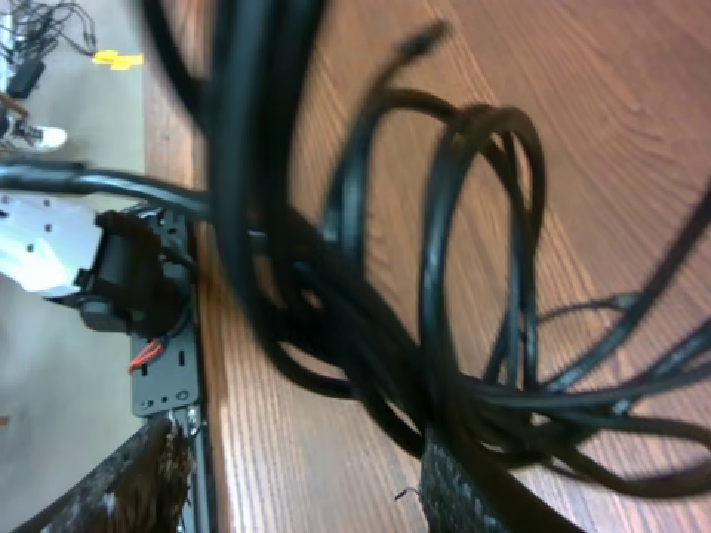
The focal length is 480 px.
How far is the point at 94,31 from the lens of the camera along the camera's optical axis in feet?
7.279

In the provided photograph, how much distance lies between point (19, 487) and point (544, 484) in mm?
1483

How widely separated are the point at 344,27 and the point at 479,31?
0.567ft

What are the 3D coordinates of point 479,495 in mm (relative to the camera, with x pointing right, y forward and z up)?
(17, 68, -31)

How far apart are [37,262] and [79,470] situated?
1.236 meters

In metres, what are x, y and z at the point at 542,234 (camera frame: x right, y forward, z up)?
(0.175, 0.469, 0.030)

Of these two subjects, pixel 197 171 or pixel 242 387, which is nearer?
pixel 242 387

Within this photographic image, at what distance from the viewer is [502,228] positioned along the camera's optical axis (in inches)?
18.82

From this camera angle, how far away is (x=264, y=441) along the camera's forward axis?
0.431 m

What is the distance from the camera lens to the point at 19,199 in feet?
0.967

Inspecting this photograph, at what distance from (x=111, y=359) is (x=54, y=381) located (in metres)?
0.206

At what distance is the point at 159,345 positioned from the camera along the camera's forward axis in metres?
0.452

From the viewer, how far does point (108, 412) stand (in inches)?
51.86

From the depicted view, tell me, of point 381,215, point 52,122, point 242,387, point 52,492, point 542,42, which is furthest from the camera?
point 52,122

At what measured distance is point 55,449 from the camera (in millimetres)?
1301

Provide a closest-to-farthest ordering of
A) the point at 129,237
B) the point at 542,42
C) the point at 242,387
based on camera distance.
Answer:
1. the point at 129,237
2. the point at 242,387
3. the point at 542,42

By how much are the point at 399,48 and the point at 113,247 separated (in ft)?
1.337

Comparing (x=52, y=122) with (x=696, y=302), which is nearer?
(x=696, y=302)

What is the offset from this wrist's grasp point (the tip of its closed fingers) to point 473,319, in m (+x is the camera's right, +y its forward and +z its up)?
(0.114, 0.353, -0.013)

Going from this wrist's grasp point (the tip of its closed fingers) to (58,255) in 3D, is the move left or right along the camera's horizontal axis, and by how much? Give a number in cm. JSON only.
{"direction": "left", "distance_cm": 19.6}

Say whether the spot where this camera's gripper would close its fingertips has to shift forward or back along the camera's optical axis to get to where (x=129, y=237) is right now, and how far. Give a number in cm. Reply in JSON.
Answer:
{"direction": "forward", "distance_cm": 26.7}

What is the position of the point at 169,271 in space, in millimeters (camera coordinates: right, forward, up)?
(-186, 465, -5)

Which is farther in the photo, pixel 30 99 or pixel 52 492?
pixel 30 99

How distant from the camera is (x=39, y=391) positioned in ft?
4.560

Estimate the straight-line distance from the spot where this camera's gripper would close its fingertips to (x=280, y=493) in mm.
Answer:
360

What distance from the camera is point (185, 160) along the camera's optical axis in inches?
23.08

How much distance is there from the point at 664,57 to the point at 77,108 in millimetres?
2175
